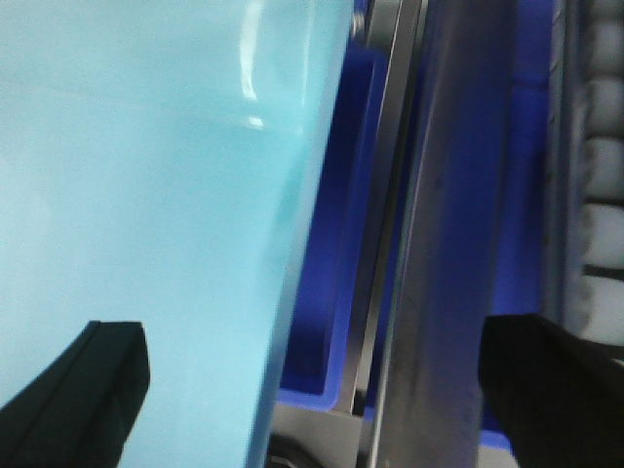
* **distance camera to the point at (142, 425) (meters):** 0.21
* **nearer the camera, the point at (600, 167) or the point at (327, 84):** point at (327, 84)
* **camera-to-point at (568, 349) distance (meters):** 0.09
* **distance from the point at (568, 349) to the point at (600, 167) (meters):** 0.20
